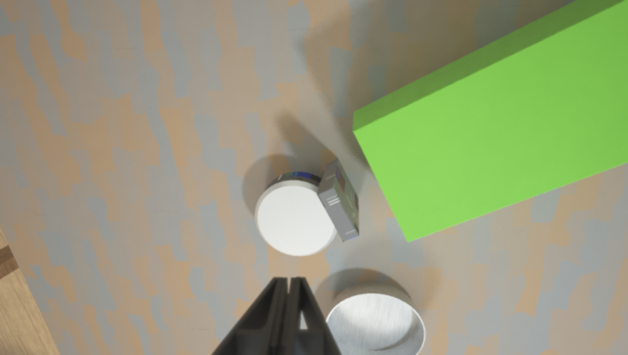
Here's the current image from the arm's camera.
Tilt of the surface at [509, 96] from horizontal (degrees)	0
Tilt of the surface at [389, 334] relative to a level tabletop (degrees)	0
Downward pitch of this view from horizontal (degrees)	69
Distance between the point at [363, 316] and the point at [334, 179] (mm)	205
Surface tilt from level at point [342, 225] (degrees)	0
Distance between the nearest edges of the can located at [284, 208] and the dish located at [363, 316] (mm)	65
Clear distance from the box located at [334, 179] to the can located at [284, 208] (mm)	4
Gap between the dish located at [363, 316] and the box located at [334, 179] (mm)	96
